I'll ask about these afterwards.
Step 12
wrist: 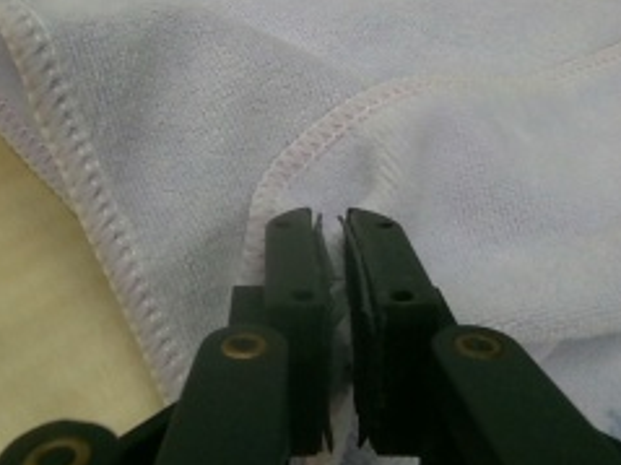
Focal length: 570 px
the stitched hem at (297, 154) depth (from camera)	12.0 centimetres
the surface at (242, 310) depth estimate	8.4 centimetres
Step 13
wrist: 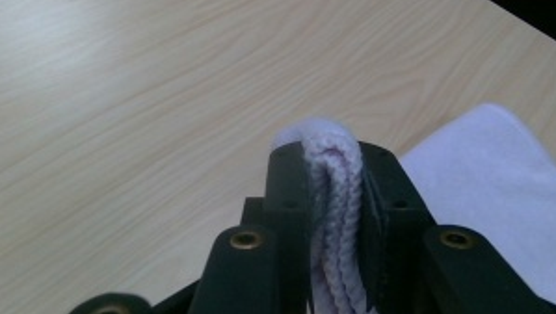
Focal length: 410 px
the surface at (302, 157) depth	9.8 centimetres
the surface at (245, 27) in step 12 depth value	13.4 centimetres
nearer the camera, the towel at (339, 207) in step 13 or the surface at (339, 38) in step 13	the towel at (339, 207) in step 13
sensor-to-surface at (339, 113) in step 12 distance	12.9 centimetres
